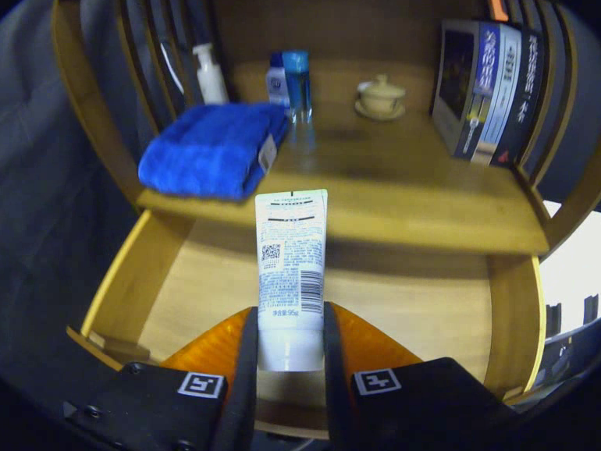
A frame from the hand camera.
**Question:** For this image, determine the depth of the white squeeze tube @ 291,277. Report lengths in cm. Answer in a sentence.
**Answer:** The white squeeze tube @ 291,277 sits 13.2 cm from the camera.

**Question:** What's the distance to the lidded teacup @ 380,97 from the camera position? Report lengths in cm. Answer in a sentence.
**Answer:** The camera is separated from the lidded teacup @ 380,97 by 36.0 cm.

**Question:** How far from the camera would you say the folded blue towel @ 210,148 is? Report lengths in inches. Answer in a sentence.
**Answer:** The estimated depth of the folded blue towel @ 210,148 from the camera is 11.2 in.

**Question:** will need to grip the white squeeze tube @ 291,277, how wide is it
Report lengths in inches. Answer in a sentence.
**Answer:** In reality, the white squeeze tube @ 291,277 is 1.4 in wide.

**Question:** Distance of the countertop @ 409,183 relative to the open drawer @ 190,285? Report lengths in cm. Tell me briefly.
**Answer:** Straight-line distance, the open drawer @ 190,285 to the countertop @ 409,183: 32.3 cm.

